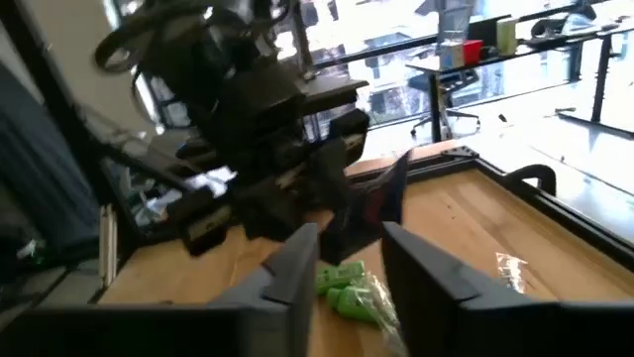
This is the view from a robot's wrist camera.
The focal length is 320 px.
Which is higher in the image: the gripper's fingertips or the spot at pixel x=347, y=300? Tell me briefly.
The gripper's fingertips are higher in the image.

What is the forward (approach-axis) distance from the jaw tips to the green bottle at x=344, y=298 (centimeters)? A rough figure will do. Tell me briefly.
21cm from the fingertips.

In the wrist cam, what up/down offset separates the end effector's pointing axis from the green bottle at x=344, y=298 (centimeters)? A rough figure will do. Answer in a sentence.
Moving 22cm down aligns it.

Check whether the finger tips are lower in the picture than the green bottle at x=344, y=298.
No.

